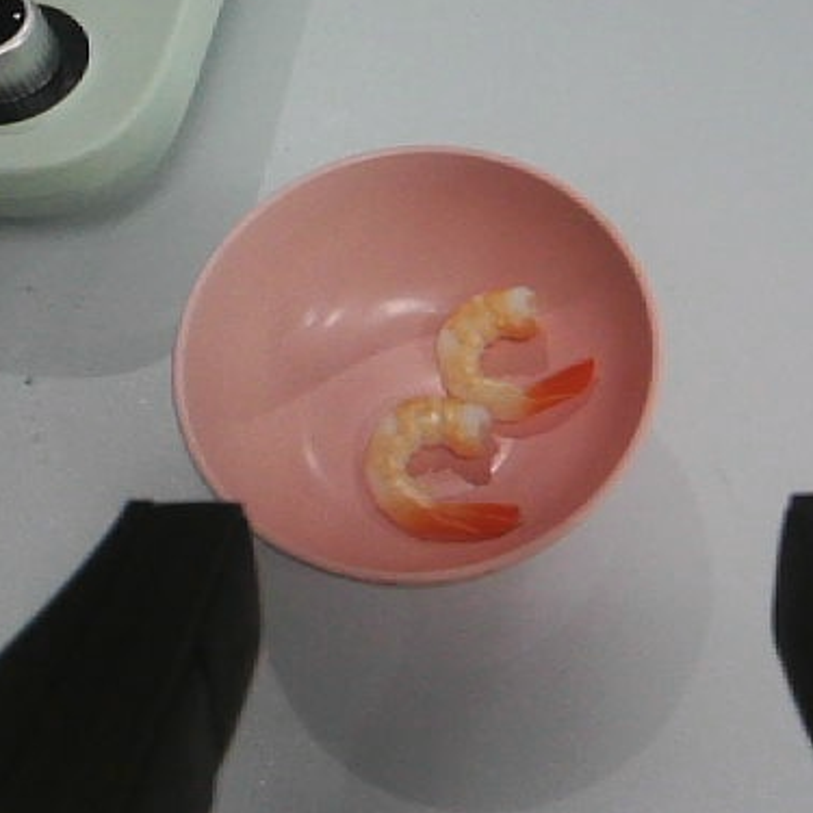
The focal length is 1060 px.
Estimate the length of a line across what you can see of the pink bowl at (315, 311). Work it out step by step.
Actual size ≈ 13.3 cm
Opposite edges: (174, 365), (655, 365)
Size in the image = 655 - 174 = 481 px
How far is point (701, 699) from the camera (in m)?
0.306
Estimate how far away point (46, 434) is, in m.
0.348
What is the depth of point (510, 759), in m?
0.299
